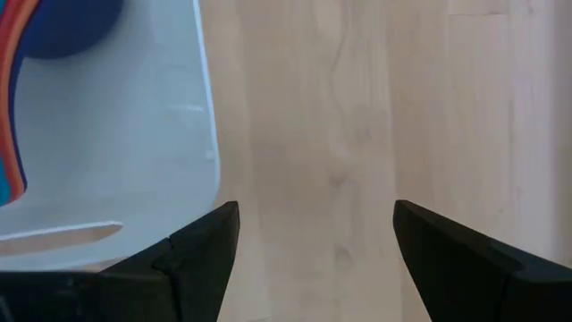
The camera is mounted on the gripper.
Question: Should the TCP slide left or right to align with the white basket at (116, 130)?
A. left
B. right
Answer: A

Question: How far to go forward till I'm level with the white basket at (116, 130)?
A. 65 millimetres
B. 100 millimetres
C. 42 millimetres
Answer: A

